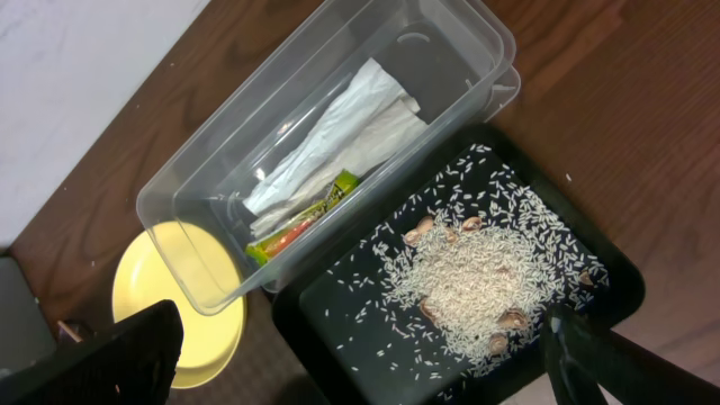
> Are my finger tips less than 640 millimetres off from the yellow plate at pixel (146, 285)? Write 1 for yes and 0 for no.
1
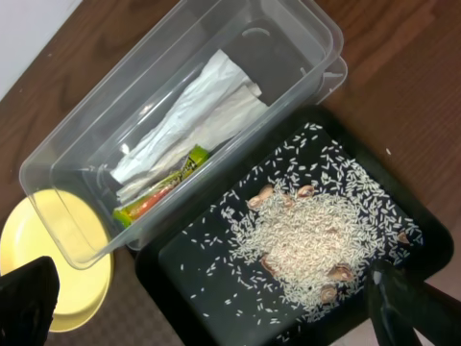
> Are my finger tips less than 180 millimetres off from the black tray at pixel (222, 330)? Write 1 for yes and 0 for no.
0
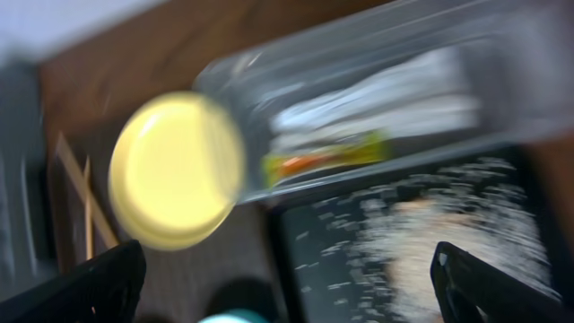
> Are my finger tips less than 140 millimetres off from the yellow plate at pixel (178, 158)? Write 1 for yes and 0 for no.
0
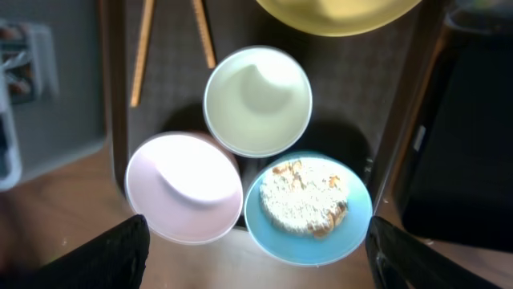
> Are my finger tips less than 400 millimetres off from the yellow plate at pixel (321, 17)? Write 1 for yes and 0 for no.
1
